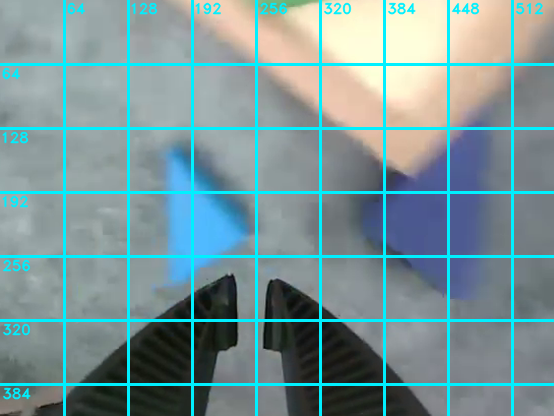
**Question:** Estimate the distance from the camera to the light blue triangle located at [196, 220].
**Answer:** The light blue triangle located at [196, 220] sits about 13.8 cm away.

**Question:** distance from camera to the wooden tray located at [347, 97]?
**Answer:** I'd say 12.5 cm.

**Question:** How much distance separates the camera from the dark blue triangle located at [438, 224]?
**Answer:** Somewhere near 14.5 cm.

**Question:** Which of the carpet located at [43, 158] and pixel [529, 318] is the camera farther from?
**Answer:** Pixel [529, 318] is further away.

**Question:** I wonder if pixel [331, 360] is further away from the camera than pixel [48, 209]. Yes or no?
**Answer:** No

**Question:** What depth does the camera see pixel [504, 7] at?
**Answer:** Around 11.7 cm.

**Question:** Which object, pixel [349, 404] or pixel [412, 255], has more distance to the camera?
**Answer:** pixel [412, 255]

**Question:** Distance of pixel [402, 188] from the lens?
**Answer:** Pixel [402, 188] sits about 13.9 cm away.

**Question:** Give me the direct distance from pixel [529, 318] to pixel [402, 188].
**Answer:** Close to 7.4 cm.

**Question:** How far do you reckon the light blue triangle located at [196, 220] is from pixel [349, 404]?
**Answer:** Looks like 7.3 cm.

